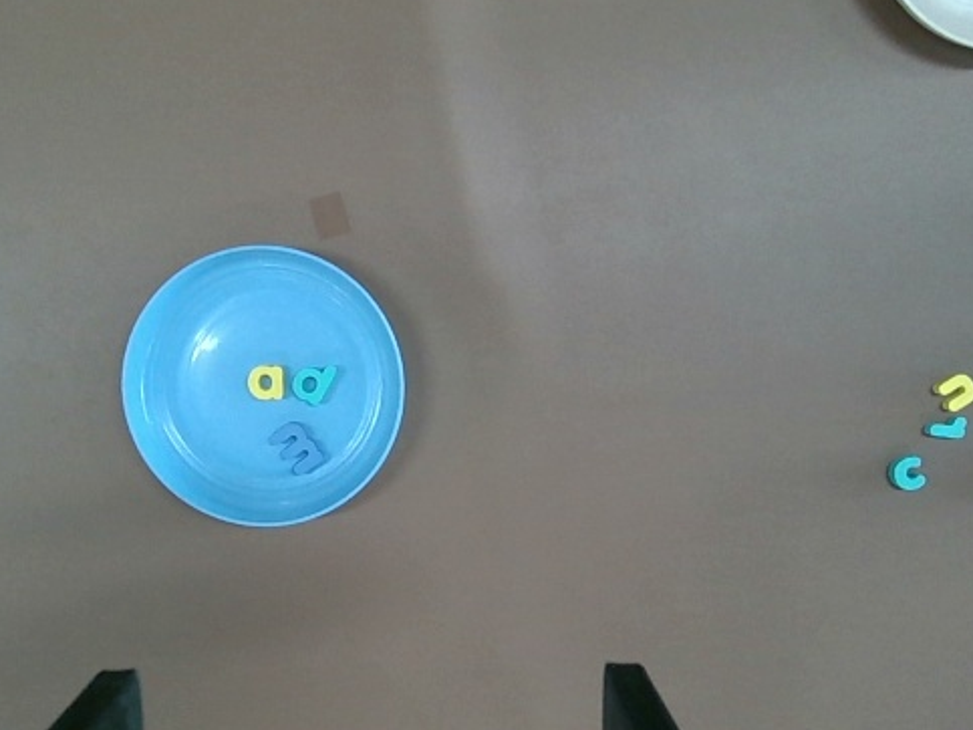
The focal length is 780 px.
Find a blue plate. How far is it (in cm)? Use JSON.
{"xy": [268, 446], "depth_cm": 57.0}
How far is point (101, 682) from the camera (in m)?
0.143
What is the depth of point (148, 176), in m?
0.558
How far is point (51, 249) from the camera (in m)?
0.563
